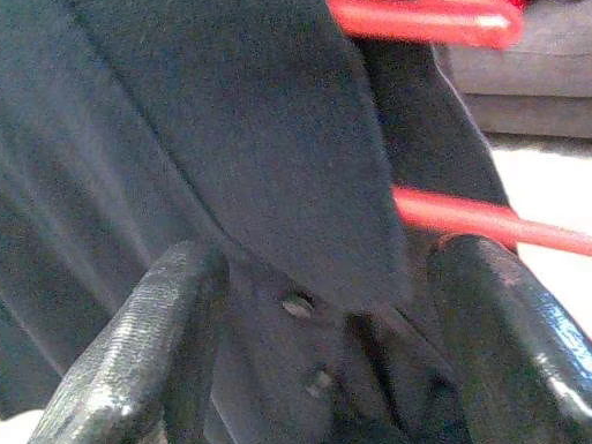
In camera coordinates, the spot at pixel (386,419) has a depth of 7.4 in.
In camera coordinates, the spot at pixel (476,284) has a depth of 3.1 in.
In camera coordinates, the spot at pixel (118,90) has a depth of 4.3 in.
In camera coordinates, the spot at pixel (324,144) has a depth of 4.0 in.
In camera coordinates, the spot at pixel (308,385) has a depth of 6.7 in.
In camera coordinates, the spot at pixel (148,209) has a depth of 5.2 in.
